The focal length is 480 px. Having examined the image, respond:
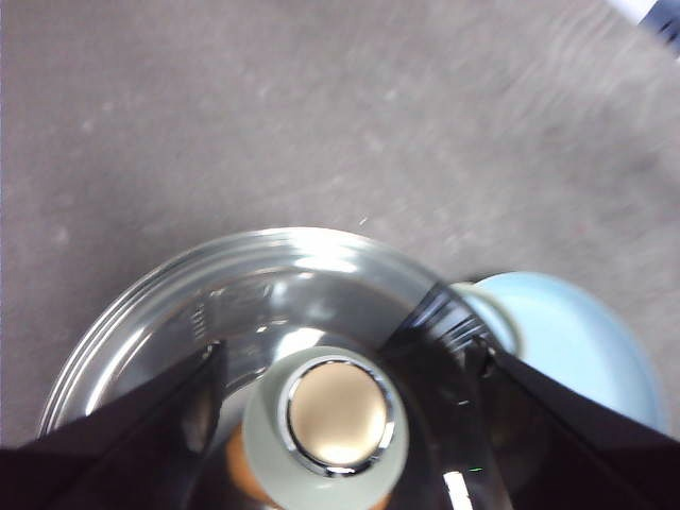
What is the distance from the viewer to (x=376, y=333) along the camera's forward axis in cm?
33.1

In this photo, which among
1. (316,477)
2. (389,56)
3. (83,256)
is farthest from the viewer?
(389,56)

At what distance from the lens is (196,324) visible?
0.285 metres

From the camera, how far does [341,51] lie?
603mm

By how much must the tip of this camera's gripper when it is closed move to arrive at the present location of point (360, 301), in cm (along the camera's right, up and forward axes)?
(0.9, -0.4, 18.8)

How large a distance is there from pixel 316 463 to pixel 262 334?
0.500 feet

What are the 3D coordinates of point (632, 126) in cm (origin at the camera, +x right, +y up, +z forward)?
(38.1, 17.2, 64.9)

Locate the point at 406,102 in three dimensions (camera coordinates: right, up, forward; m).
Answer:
(0.070, 0.184, 0.581)

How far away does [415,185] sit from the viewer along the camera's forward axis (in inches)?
20.39

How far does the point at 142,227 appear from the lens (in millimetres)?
423

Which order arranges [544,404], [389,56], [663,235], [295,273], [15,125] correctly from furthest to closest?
[389,56] → [663,235] → [15,125] → [295,273] → [544,404]

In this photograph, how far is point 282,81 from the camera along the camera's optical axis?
0.553m

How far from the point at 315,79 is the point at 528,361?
1.268 feet

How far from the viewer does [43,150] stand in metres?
0.441

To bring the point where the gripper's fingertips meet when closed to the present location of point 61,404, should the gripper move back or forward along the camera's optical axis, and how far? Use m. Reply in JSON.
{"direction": "forward", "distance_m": 0.094}

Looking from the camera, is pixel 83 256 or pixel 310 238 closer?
pixel 310 238

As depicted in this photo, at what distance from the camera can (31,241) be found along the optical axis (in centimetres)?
39.6

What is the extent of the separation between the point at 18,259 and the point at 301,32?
411mm

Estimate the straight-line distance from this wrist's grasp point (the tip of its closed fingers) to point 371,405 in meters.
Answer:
0.070

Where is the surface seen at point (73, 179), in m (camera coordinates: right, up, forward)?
(-0.244, 0.068, 0.433)

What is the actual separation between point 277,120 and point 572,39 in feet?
1.637

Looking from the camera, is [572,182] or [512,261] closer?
[512,261]

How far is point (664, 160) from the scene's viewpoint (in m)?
0.626

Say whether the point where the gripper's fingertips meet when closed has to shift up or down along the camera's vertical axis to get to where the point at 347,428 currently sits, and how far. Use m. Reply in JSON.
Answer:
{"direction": "down", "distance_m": 0.040}

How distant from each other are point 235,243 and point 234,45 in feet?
1.204

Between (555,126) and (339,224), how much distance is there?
0.334m

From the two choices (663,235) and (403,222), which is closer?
(403,222)
